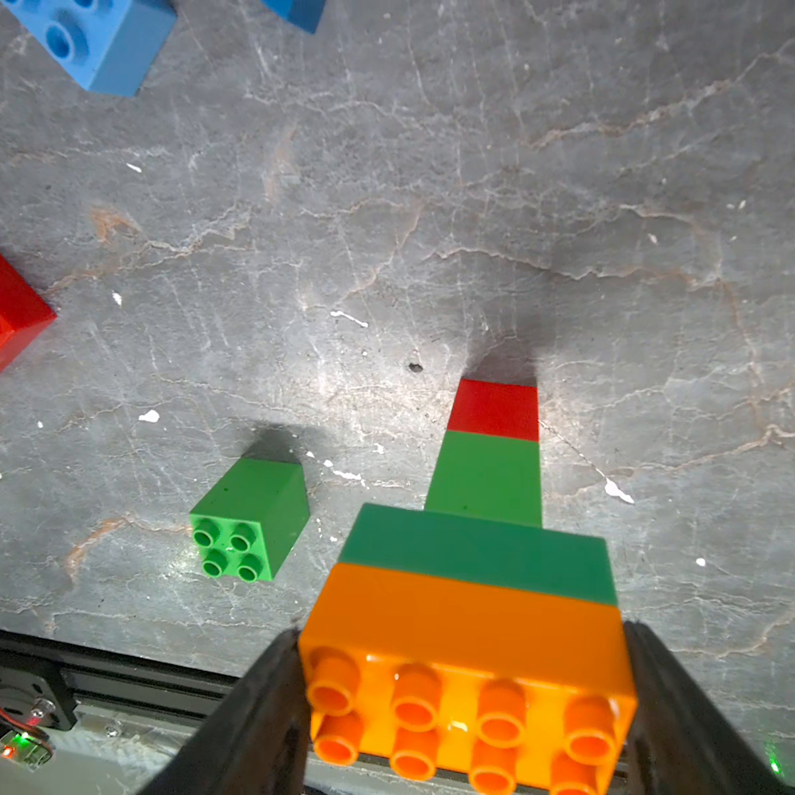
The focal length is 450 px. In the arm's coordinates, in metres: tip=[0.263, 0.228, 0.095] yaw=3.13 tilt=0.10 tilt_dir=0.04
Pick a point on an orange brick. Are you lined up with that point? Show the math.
Orange brick: at (465, 620)
Where the gripper would land: (467, 650)
Gap right in the image ≈ 0.000 m
Gap up in the image ≈ 0.010 m
Image right, in the arm's axes = (cos(yaw), sin(yaw)) = (cos(3.13), sin(3.13)) = (-1.000, 0.012)
Image up, in the arm's axes = (-sin(yaw), cos(yaw)) = (-0.012, -1.000)
Move = gap right × image right + gap up × image up = 0.000 × (-1.000, 0.012) + 0.010 × (-0.012, -1.000) = (0.000, -0.010) m
New position = tip + move = (0.263, 0.228) + (0.000, -0.010) = (0.263, 0.218) m
Length of the move = √(0.000² + (-0.010)²) = 0.010 m
Lined up (within 0.02 m)? 0.010 < 0.02, so yes
